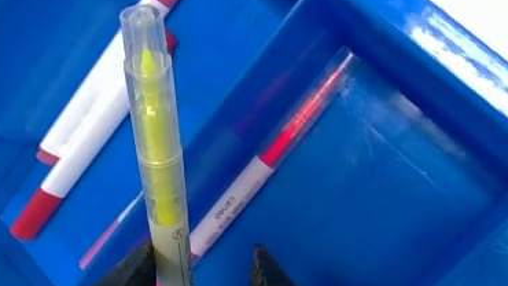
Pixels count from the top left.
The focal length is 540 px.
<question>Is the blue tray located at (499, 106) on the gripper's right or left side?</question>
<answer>Right, that's it.</answer>
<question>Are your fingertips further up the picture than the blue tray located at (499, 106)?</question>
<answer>No.</answer>
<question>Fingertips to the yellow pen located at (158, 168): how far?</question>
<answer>roughly 39 mm</answer>
